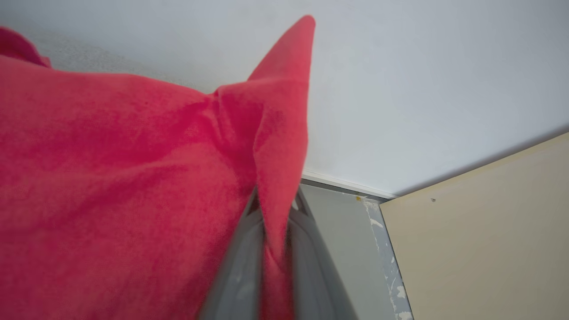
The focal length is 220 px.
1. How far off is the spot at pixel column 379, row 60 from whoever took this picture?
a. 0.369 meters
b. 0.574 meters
a
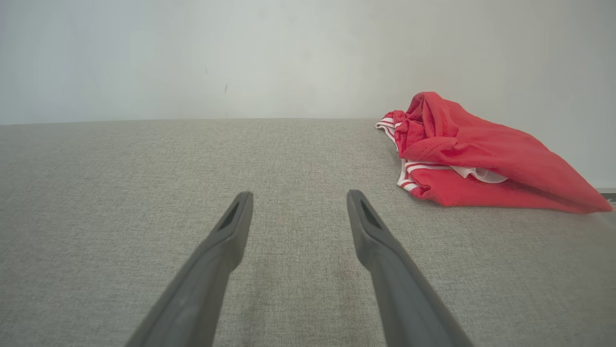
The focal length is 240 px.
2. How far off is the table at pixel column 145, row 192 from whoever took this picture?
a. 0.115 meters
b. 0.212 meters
b
